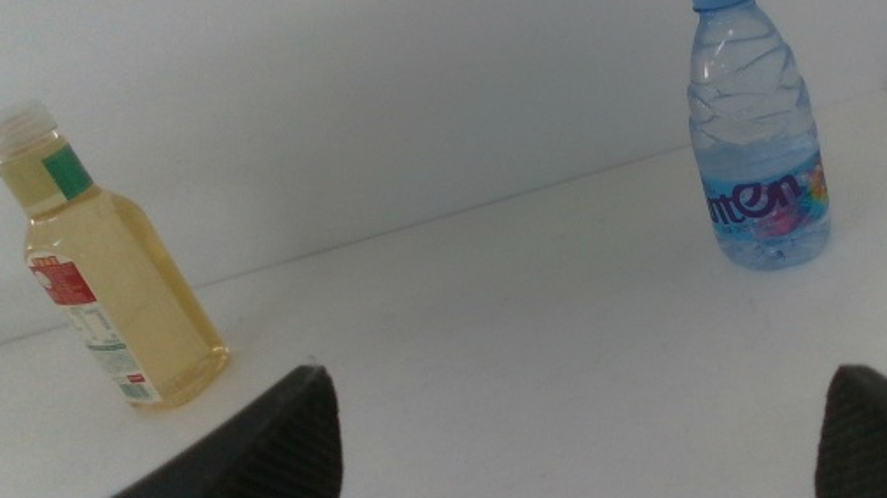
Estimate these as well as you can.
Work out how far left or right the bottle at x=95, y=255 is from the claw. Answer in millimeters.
271 mm to the left
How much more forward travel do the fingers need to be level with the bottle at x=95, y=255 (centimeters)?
33.4 cm
